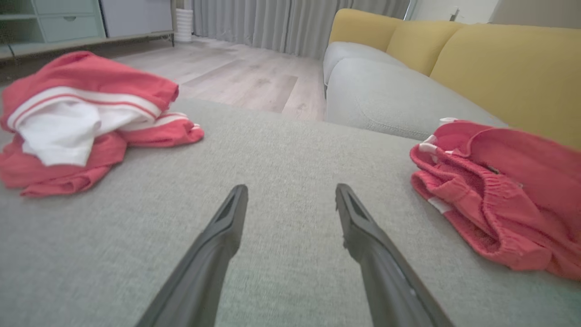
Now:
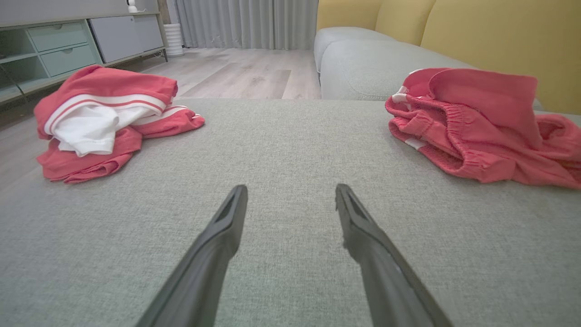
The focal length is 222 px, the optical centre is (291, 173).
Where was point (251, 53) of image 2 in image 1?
[261, 53]
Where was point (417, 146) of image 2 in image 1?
[443, 209]
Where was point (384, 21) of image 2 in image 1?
[397, 45]
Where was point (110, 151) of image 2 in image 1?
[82, 164]
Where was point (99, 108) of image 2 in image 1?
[80, 106]
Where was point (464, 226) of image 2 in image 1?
out of view
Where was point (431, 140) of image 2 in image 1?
[464, 211]
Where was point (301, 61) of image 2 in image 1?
[309, 69]
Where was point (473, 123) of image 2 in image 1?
[512, 199]
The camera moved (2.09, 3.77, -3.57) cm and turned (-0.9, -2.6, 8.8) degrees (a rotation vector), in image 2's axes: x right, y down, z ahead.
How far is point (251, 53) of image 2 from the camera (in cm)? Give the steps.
In image 1: (261, 53)
Lens distortion: small
Corrected for the turn = (261, 53) rotated by (0.9, 2.6, -8.8) degrees = (253, 55)
Disparity in x = 253 − 251 = 2 px, too small to triangulate
Estimated depth ≈ 303.6 cm
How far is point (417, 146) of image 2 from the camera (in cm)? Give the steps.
In image 1: (443, 209)
Lens distortion: small
Corrected for the turn = (443, 209) rotated by (0.9, 2.6, -8.8) degrees = (462, 181)
Disparity in x = 462 − 417 = 45 px
Pixels from centre = 462 − 291 = 171 px
Depth = (focal length × move right − pixels from centre × move ahead) ÷ disparity = (222 × 2.09 − 171 × (-3.57)) ÷ 45 = (463.98 − (-610.47)) ÷ 45 = 1074.45 ÷ 45 = 23.9 cm
